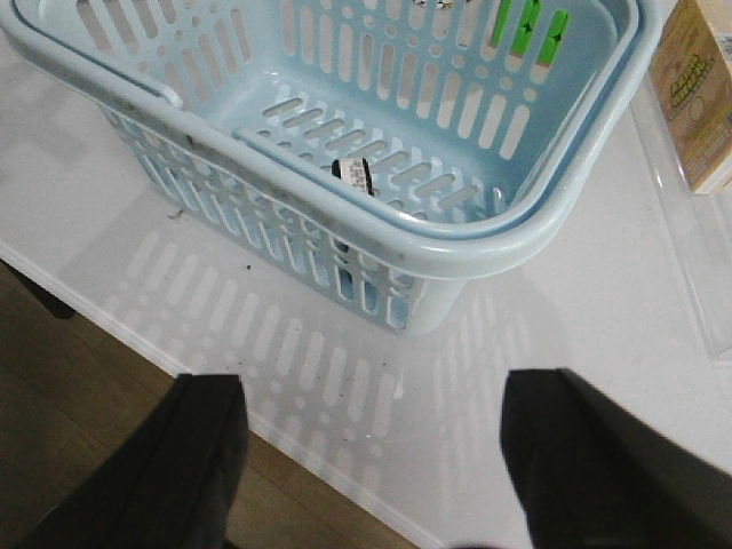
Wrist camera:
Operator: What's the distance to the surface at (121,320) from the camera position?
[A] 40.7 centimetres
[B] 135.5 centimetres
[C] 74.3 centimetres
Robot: [A]
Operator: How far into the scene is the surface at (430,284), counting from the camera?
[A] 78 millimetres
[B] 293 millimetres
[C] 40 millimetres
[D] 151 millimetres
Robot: [B]
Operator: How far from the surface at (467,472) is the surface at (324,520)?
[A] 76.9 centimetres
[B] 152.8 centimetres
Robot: [A]
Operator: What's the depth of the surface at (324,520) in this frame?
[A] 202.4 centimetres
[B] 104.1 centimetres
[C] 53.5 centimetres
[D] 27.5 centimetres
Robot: [B]
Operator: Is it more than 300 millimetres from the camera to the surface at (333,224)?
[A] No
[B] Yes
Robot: [A]
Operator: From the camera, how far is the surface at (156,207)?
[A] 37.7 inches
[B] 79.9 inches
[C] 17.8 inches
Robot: [C]
